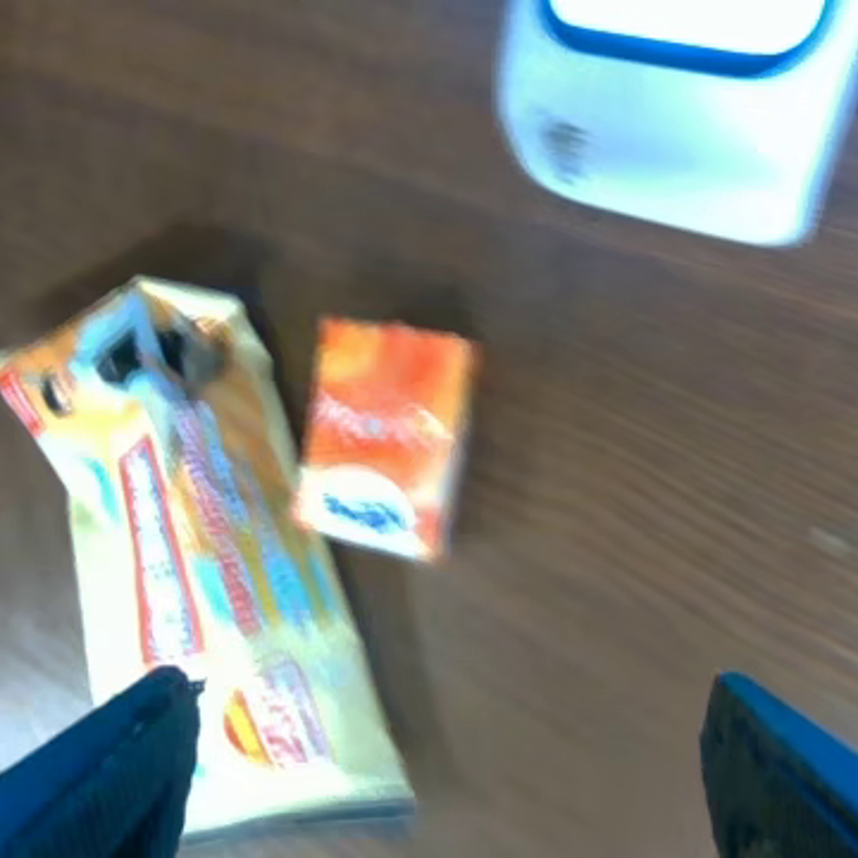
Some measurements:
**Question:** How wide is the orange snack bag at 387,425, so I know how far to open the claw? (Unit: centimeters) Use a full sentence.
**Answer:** To grasp the orange snack bag at 387,425, the gripper must open about 5.3 cm.

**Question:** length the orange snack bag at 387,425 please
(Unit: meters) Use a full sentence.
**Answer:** In the real world, the longest dimension of the orange snack bag at 387,425 is about 0.075 m.

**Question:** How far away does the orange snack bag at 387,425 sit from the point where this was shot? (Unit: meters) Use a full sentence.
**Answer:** The range from the camera to the orange snack bag at 387,425 is 0.257 m.

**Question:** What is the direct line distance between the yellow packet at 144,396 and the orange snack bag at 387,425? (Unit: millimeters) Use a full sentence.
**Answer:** Measured point to point, the yellow packet at 144,396 and the orange snack bag at 387,425 are 94 mm apart.

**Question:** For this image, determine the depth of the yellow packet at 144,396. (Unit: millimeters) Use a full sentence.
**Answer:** The z-distance from the camera to the yellow packet at 144,396 is 281 mm.

